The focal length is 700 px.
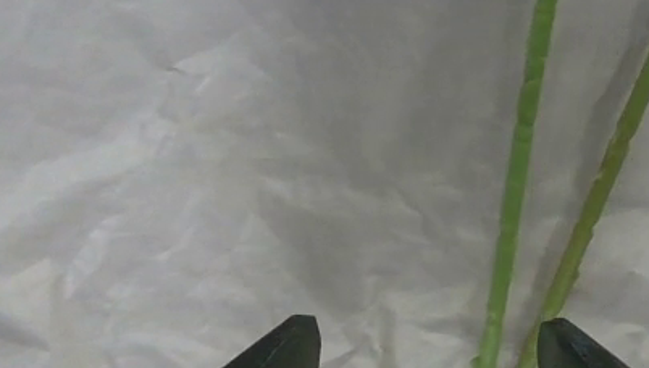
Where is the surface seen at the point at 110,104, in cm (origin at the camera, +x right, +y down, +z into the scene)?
(-5.2, -1.9, 18.5)

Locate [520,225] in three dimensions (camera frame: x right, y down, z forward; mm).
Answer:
(49, 10, 169)

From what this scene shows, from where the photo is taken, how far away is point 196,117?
0.595ft

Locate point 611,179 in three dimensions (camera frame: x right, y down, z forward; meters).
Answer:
(0.069, -0.001, 0.162)

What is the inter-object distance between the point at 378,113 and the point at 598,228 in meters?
0.061

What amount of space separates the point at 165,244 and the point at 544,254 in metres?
0.097

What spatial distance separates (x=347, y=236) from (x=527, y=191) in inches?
1.83

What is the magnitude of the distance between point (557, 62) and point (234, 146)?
81 millimetres

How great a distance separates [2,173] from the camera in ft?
0.634

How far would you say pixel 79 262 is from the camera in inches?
7.60

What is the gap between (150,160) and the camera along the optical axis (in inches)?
7.30

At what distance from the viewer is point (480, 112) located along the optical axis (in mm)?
167

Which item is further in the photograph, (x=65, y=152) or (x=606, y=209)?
(x=65, y=152)

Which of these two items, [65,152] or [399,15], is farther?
[65,152]

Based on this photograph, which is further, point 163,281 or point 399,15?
point 163,281

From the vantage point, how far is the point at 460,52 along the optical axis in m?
0.166

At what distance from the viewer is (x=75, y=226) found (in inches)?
7.56

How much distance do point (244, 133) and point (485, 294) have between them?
0.239 ft

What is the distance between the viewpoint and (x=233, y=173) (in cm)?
18.2

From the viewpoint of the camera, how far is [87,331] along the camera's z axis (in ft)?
0.641
